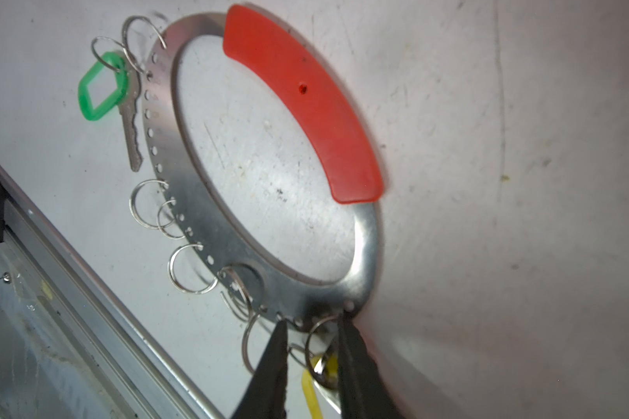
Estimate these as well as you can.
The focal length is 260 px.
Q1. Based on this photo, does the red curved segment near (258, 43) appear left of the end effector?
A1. yes

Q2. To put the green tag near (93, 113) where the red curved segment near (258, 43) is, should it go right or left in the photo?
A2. right

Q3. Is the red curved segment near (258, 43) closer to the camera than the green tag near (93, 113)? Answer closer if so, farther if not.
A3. closer

